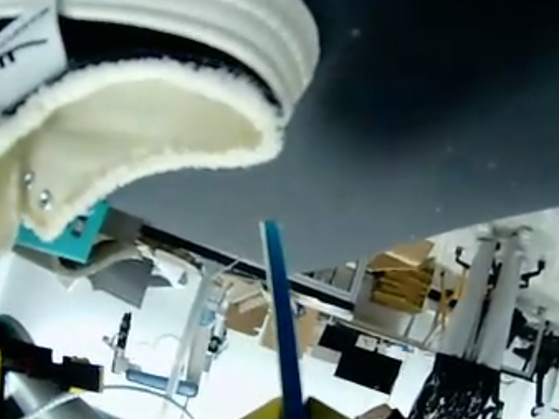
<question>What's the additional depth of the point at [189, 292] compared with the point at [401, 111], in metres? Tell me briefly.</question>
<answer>Looks like 2.943 metres.</answer>
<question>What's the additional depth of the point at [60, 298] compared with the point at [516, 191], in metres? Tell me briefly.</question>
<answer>Looks like 2.848 metres.</answer>
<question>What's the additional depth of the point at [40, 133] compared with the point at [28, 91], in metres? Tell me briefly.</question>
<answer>Looks like 0.059 metres.</answer>
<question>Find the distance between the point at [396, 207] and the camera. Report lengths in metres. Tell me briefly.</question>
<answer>0.238 metres from the camera.</answer>
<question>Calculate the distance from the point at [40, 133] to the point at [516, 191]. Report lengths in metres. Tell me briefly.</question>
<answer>Best guess: 0.252 metres.</answer>
